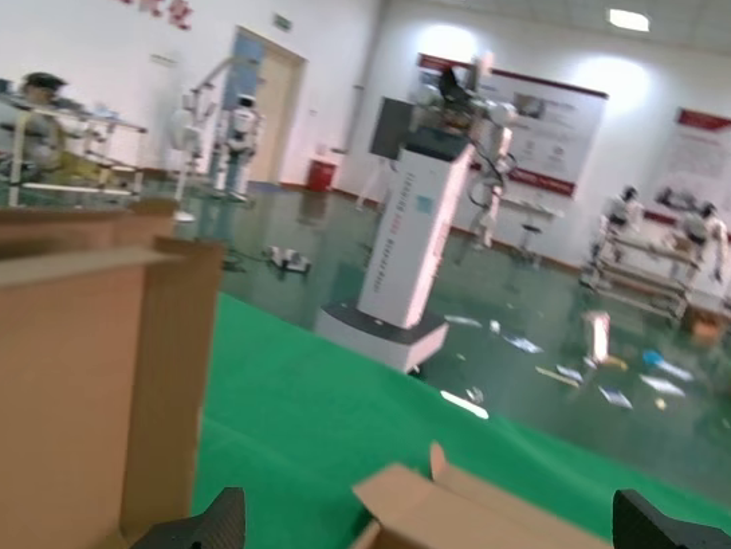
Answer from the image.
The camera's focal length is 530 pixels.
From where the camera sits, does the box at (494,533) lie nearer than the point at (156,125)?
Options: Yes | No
Yes
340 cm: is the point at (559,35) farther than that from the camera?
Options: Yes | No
Yes
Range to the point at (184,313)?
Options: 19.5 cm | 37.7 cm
37.7 cm
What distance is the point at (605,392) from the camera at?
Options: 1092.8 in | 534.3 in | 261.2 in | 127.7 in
127.7 in
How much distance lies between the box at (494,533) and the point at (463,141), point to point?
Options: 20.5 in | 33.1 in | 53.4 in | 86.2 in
86.2 in
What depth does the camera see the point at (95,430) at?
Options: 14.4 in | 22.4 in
14.4 in
